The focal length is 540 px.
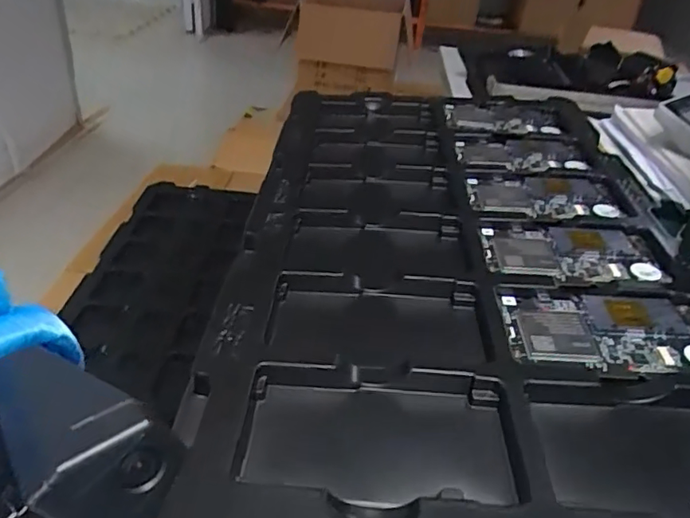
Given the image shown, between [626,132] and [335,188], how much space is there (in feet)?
1.280

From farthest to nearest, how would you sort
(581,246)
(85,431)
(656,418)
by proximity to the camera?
1. (581,246)
2. (656,418)
3. (85,431)

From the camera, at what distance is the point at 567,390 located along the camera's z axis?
29.8cm

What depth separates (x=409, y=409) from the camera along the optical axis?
0.299m

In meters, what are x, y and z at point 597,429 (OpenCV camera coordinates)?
(0.135, 0.091, 0.291)

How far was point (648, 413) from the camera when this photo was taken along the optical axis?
0.966 ft

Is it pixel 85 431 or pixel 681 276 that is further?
pixel 681 276

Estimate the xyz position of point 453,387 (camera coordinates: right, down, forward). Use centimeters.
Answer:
(5.9, 7.0, 29.7)

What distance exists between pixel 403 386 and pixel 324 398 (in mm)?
44

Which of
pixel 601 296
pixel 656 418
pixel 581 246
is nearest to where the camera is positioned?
pixel 656 418

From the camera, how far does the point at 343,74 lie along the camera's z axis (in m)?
1.976

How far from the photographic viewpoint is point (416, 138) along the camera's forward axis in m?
0.572

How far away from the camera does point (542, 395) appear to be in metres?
0.296

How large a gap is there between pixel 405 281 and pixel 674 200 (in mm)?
314

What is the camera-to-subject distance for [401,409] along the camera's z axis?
0.983 ft

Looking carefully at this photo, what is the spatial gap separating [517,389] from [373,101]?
432 mm

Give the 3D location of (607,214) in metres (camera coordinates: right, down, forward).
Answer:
(0.218, -0.037, 0.453)

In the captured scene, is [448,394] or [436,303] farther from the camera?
[436,303]

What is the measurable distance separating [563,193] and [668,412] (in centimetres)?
23.0

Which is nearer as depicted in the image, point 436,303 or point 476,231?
point 436,303

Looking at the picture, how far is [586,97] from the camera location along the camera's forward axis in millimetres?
709

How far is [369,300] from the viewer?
0.370 m

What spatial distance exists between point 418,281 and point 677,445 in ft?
0.555
